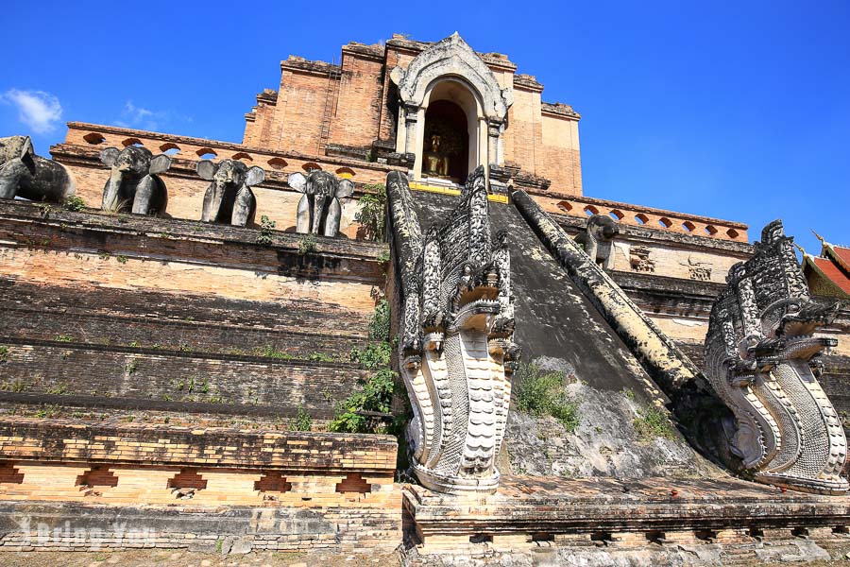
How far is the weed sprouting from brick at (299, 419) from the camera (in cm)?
510.5
